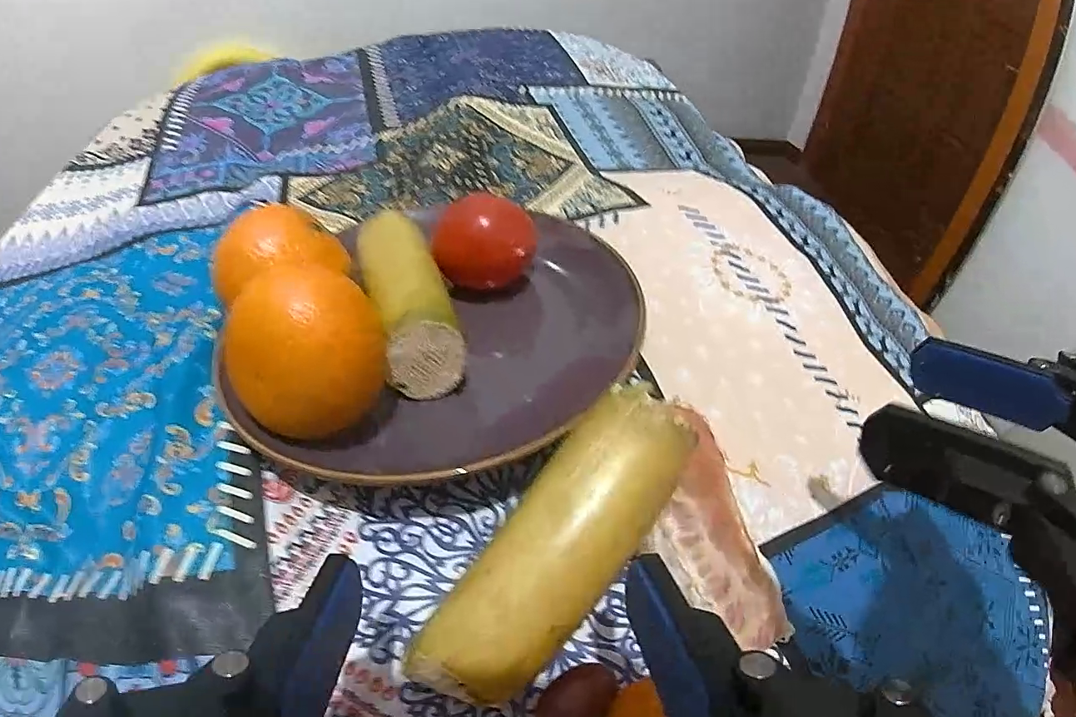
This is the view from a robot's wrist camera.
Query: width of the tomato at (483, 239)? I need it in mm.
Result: 49 mm
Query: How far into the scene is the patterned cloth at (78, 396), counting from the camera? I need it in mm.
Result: 192 mm
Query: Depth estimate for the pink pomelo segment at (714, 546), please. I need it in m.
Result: 0.155 m
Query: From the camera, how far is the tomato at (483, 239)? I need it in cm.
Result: 22.0 cm
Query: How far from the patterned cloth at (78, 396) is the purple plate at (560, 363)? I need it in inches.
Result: 9.3 in
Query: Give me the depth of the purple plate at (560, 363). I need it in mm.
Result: 212 mm
